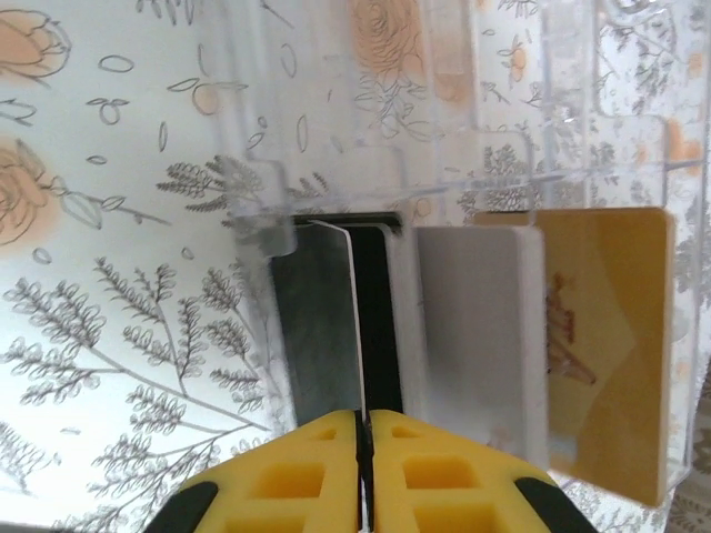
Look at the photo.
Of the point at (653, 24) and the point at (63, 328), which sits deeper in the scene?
the point at (653, 24)

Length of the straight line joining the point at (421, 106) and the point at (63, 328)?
0.154 meters

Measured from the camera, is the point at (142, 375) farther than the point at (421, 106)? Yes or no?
no

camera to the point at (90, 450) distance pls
0.127 meters

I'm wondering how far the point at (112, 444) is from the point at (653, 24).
0.391 meters

